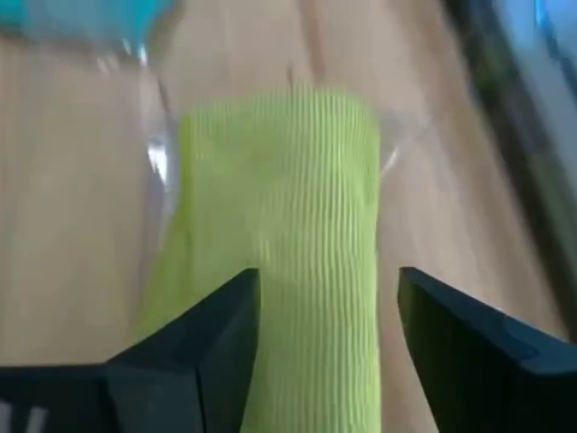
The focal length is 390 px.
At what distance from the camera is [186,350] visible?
0.063 metres

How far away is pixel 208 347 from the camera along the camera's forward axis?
64mm

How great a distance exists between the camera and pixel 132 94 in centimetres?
16.0

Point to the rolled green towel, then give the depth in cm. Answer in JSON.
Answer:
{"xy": [279, 217], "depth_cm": 12.1}

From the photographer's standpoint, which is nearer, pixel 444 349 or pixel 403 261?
pixel 444 349

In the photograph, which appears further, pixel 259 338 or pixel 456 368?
pixel 259 338

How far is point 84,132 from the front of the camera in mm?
150

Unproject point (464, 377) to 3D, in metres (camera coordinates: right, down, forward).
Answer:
(0.033, 0.030, 0.072)

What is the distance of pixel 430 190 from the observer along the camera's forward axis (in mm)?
171

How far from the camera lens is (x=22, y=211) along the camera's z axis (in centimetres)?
13.7

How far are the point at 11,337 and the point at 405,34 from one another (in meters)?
0.208

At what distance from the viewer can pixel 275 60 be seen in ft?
0.583

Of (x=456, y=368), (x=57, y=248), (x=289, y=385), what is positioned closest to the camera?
(x=456, y=368)

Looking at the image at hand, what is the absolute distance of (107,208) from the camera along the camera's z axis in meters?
0.143

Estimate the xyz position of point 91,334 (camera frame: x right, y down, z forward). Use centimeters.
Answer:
(-6.6, 4.0, 13.0)

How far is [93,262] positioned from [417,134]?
14.5cm

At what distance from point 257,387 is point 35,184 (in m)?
0.107

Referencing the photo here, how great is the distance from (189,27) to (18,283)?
0.125m
